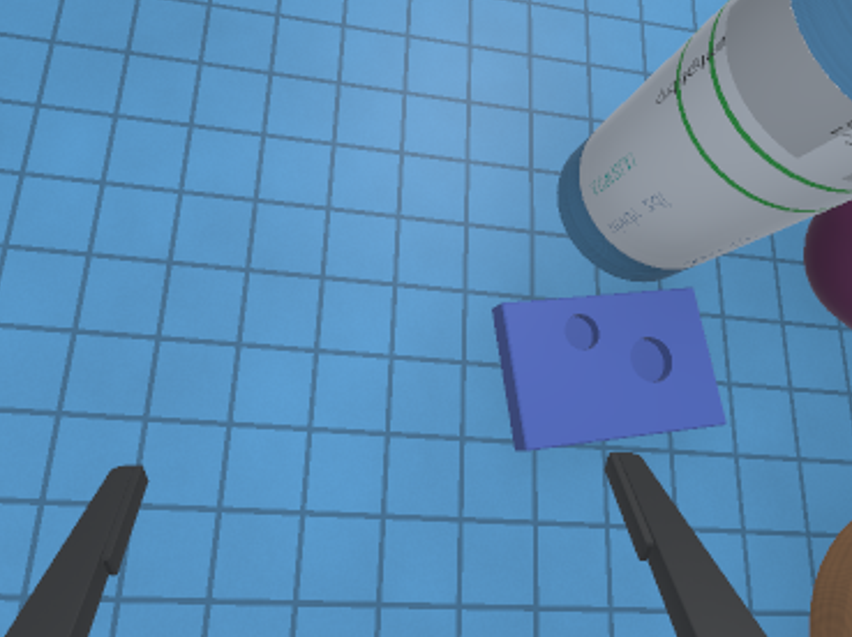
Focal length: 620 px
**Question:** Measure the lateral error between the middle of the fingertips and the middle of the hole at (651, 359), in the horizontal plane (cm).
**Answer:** 9

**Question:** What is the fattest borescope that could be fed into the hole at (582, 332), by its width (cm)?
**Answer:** 1

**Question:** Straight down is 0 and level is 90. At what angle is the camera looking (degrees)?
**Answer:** 18

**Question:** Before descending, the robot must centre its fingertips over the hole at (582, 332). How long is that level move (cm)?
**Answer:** 7

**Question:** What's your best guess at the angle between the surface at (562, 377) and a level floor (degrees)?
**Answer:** 0

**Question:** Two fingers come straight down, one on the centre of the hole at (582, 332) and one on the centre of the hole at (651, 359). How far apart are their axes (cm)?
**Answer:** 2

